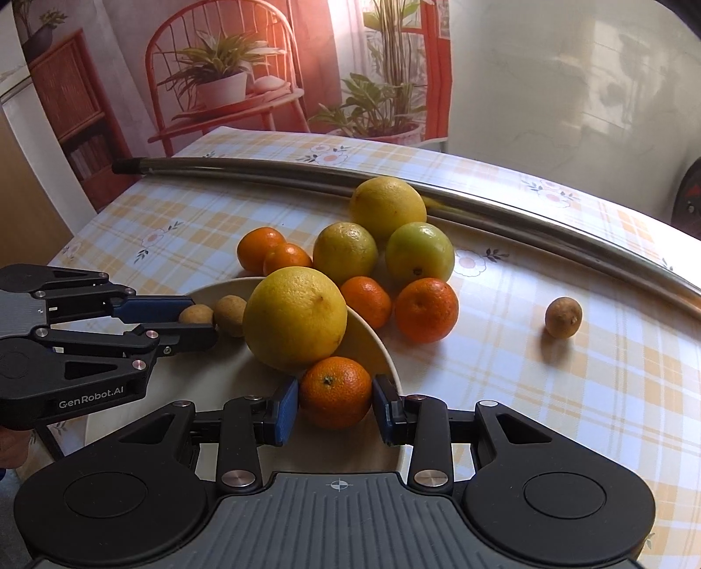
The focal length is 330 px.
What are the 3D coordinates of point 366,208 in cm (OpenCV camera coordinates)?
(2.2, -6.9, 22.7)

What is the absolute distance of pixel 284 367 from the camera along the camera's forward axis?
0.166 meters

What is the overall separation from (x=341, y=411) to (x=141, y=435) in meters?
0.082

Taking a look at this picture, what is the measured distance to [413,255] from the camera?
202 mm

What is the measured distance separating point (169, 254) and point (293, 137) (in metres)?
0.273

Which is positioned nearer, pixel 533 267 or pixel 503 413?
pixel 503 413

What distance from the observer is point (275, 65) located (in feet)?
2.307

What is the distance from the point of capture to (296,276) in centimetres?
16.4

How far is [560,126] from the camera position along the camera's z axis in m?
0.884

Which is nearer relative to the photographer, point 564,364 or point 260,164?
point 564,364

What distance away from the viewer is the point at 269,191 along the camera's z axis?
0.341 m

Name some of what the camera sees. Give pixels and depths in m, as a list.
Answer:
- big citrus (295,317): 0.156 m
- lone brown fruit (563,317): 0.172 m
- tangerine (335,390): 0.134 m

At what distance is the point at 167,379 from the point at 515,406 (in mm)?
225

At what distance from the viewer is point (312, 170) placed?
309 mm

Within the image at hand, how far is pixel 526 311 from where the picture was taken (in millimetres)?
205

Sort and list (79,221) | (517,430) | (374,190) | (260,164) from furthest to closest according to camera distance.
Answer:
(79,221)
(260,164)
(374,190)
(517,430)

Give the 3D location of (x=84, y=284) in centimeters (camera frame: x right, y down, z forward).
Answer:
(-16.5, -1.4, 16.8)

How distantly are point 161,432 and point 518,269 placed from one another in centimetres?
25.4
